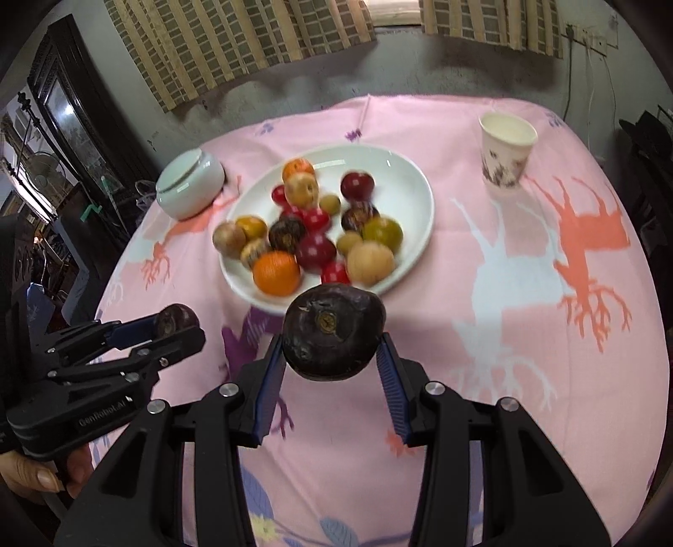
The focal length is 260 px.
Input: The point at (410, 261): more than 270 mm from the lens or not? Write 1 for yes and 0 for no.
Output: 0
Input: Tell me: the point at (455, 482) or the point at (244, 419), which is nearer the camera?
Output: The point at (455, 482).
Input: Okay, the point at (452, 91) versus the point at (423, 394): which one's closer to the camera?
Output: The point at (423, 394).
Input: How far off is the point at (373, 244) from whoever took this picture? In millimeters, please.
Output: 211 mm.
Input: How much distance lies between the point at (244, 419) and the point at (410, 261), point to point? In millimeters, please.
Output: 186 mm.
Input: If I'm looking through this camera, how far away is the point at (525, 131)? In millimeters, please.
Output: 205 mm.
